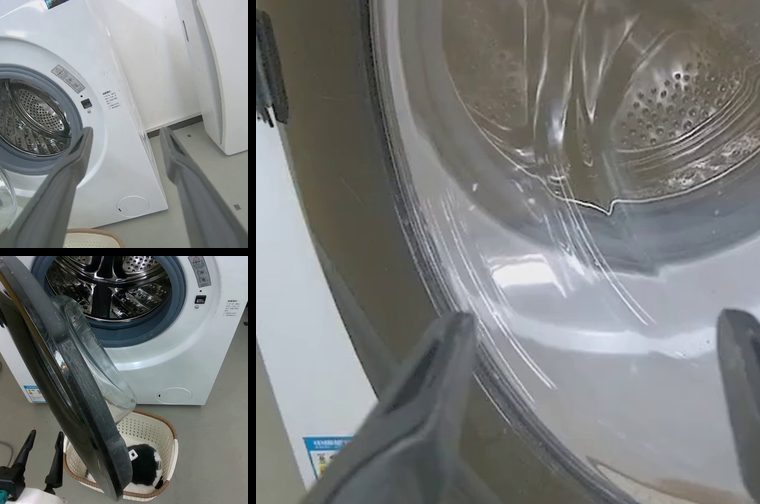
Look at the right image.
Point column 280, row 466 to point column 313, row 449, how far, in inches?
7 inches
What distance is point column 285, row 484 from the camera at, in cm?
70 centimetres
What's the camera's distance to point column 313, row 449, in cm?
58 centimetres
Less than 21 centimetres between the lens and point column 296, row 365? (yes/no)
no
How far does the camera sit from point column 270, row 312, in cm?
50 centimetres
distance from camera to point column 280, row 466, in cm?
72 centimetres
